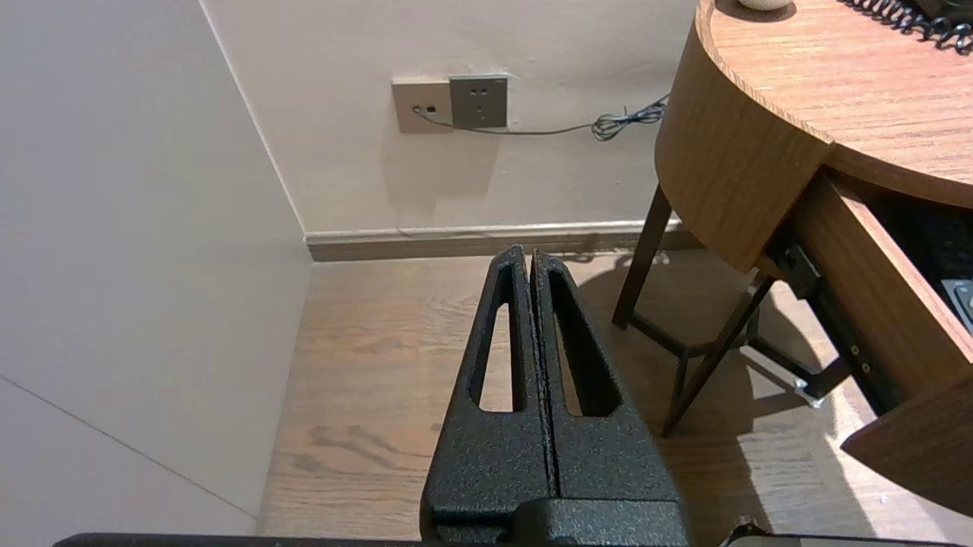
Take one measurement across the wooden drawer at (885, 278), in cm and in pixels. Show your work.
Actual size ~ 5.7 cm
Endpoints: (844, 310), (910, 261)
Apparent size = sqrt((910 - 844)**2 + (310 - 261)**2) = 82 px
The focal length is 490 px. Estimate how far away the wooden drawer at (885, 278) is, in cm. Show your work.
Distance = focal length * actual size / apparent size = 490 * 5.7 / 82 = 34.1 cm
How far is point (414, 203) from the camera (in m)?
0.944
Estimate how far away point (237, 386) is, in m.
0.685
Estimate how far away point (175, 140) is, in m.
0.561
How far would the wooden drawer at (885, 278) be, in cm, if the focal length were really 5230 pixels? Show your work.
Distance = focal length * actual size / apparent size = 5230 * 5.7 / 82 = 363.5 cm
